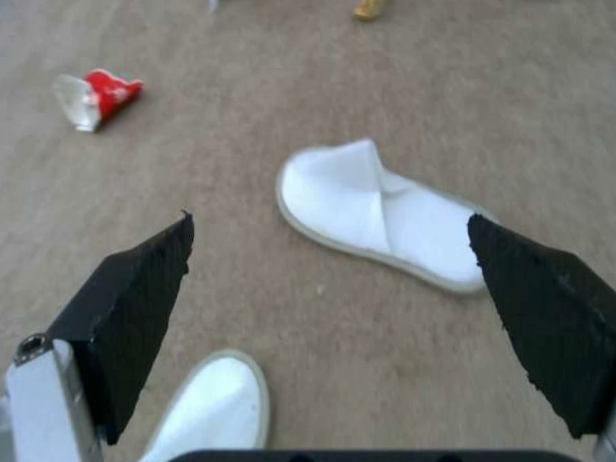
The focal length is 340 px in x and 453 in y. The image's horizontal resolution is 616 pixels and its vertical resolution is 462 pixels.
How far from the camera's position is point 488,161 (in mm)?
412

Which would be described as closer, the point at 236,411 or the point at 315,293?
the point at 236,411

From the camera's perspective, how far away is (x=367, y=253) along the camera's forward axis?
0.388m

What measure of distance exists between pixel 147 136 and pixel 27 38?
618 millimetres

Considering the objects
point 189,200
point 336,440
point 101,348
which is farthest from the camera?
point 189,200

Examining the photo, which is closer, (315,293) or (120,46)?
(315,293)

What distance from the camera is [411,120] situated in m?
0.467

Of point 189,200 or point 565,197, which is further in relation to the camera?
point 189,200

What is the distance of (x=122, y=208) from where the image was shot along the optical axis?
51.7 cm

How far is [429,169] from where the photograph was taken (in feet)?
1.397

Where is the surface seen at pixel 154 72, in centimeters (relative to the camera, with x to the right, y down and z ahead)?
(-30.8, -23.9, 66.7)

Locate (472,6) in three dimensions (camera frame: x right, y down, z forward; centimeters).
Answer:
(26.8, -27.6, 54.4)

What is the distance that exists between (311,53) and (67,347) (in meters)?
0.578

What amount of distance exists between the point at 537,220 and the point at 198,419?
15.31 inches

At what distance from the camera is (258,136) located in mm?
521

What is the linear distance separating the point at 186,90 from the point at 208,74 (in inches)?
1.83

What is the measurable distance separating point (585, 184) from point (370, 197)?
0.237m

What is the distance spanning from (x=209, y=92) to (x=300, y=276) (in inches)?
13.53

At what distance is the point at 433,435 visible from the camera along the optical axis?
0.302 metres

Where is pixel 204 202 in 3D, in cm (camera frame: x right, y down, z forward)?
(-15.0, -3.2, 48.5)

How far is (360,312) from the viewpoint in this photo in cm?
36.6

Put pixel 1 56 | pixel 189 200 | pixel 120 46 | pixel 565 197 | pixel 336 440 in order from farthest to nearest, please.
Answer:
pixel 1 56 > pixel 120 46 > pixel 189 200 > pixel 565 197 > pixel 336 440

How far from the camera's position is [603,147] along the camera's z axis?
38.7 centimetres
